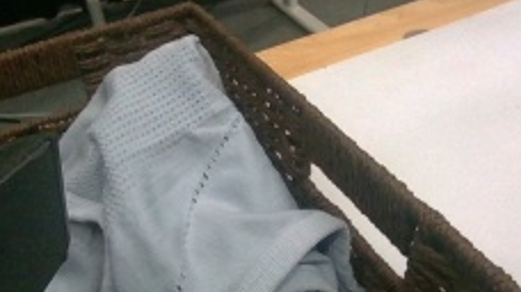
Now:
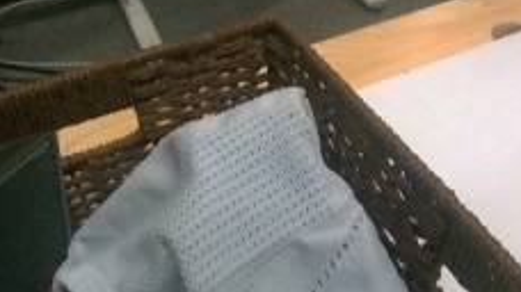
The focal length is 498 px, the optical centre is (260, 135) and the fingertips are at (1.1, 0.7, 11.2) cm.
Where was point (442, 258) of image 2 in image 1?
[307, 154]
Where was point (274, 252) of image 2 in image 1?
[172, 141]
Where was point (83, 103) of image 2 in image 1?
[39, 72]
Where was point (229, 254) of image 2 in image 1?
[137, 140]
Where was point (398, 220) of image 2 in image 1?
[278, 135]
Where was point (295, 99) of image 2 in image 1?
[189, 39]
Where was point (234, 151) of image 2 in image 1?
[143, 75]
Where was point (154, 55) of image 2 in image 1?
[95, 34]
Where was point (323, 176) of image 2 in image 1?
[207, 89]
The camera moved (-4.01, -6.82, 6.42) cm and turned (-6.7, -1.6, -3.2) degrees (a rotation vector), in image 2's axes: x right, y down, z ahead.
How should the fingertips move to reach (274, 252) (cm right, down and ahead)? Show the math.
Same point in image 1: (172, 141)
Lens distortion: small
With the camera's turn undone = (172, 141) rotated by (6.7, 1.6, 3.2) degrees = (187, 78)
Shift in y = 78 - 252 = -174 px
Pixels from centre = 78 - 135 = -57 px
Depth = (focal length * move down - pixels from centre * move ahead) / shift = (498 * (-6.82) - (-57) * 6.42) / (-174) = (-3396.36 - (-365.94)) / (-174) = -3030.42 / (-174) = 17.4 cm
Right of the camera = (x - centre x) * depth / focal length = (274 - 260) * 17.4 / 498 = 0.5 cm
Down from the camera = (y - centre y) * depth / focal length = (252 - 135) * 17.4 / 498 = 4.1 cm
Offset = (right, down, depth) - fingertips = (0.5, 4.1, 17.4) - (1.1, 0.7, 11.2) = (-0.6, 3.4, 6.2) cm
Between the fingers? no
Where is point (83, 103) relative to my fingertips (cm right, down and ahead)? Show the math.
Same point in image 1: (39, 72)
Lens distortion: small
With the camera's turn undone = (39, 72) rotated by (6.7, 1.6, 3.2) degrees = (56, 1)
Shift in y = 1 - 103 = -102 px
Pixels from centre = 1 - 135 = -134 px
Depth = (focal length * move down - pixels from centre * move ahead) / shift = (498 * (-6.82) - (-134) * 6.42) / (-102) = (-3396.36 - (-860.28)) / (-102) = -2536.08 / (-102) = 24.9 cm
Right of the camera = (x - centre x) * depth / focal length = (83 - 260) * 24.9 / 498 = -8.8 cm
Down from the camera = (y - centre y) * depth / focal length = (103 - 135) * 24.9 / 498 = -1.6 cm
Offset = (right, down, depth) - fingertips = (-8.8, -1.6, 24.9) - (1.1, 0.7, 11.2) = (-9.9, -2.3, 13.7) cm
Between the fingers? no
